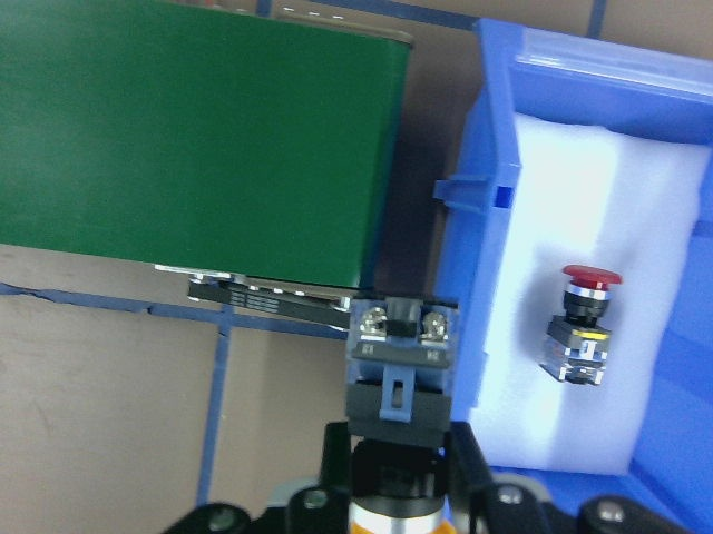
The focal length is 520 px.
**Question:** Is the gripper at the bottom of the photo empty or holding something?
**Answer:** Holding something

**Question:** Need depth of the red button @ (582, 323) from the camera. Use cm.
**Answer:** 36 centimeters

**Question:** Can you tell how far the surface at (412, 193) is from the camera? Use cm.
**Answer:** 39 centimeters

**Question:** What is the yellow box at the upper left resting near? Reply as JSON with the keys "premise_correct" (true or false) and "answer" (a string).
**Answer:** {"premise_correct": false, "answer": "The box at the upper left is green, not yellow; it is near blue tape lines on a brownish surface."}

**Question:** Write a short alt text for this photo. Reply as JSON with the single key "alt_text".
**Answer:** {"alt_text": "A gripper holds a switch-like electrical part beside a green box and a blue bin with white padding, where a red-topped push button lies."}

